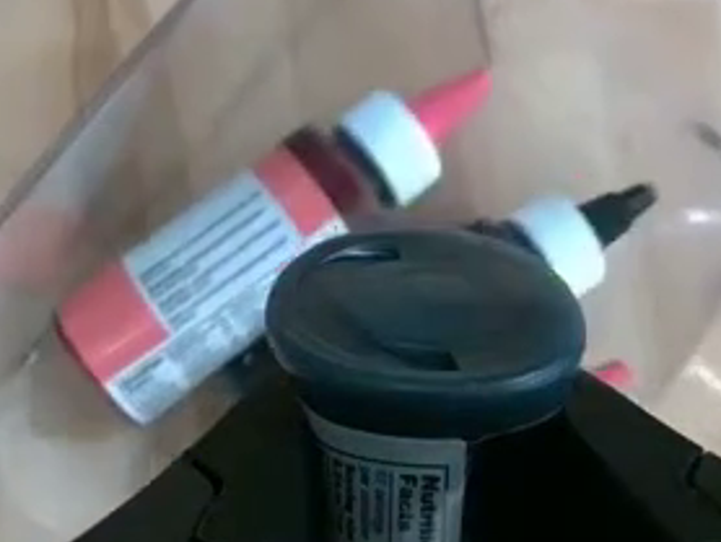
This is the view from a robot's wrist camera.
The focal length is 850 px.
Measured across, the dark cap at [424, 320] comes to 0.031 m.
In this image, the depth of the white cap at [551, 221] is roughly 0.208 m.
The 3D distance between the white cap at [551, 221] and the dark cap at [424, 320] comes to 0.132 m.
From the lens, the dark cap at [424, 320] is about 0.083 m away.
